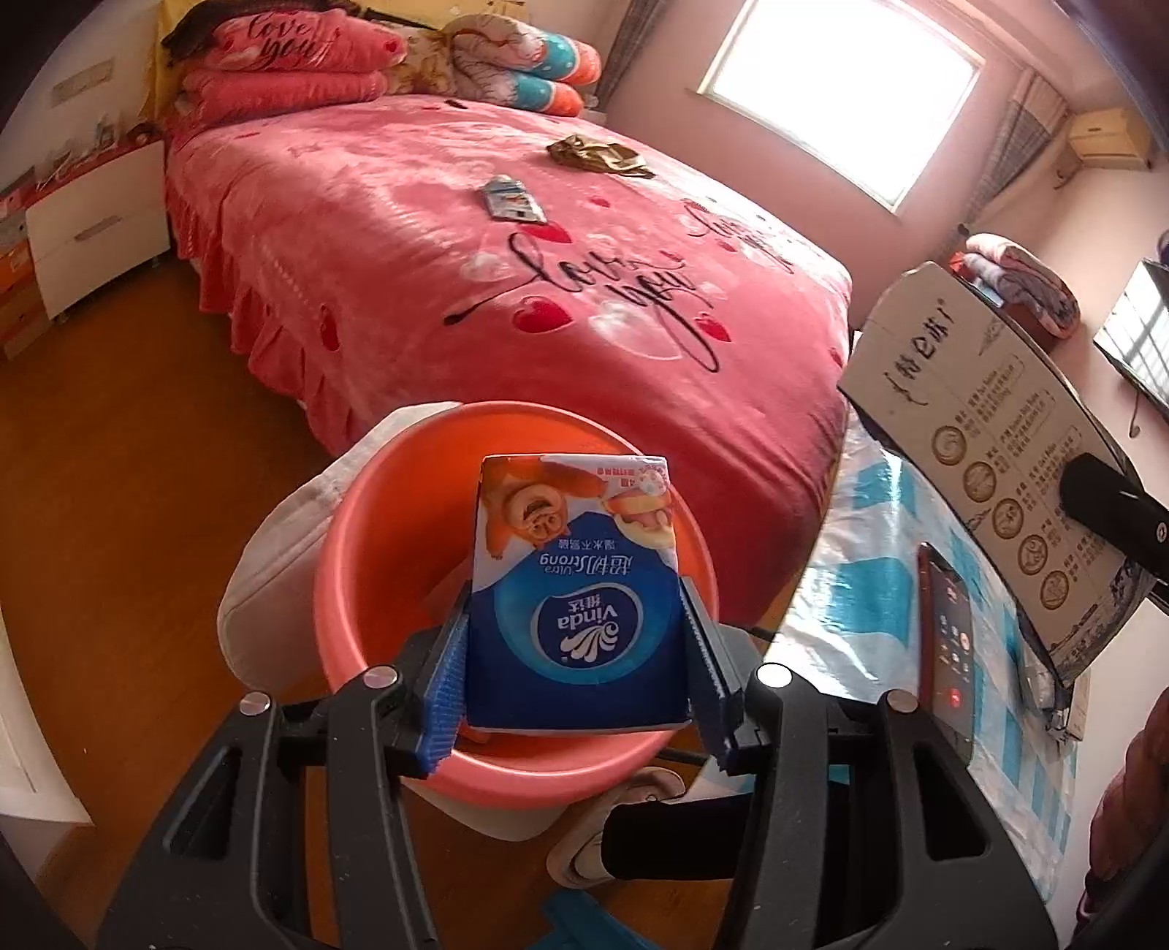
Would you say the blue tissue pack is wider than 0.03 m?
Yes.
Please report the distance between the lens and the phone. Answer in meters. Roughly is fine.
0.18 m.
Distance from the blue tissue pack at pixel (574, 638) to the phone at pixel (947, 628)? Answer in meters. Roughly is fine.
0.23 m.
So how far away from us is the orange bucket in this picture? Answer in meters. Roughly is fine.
0.27 m.
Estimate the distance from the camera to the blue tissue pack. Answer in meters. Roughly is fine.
0.10 m.
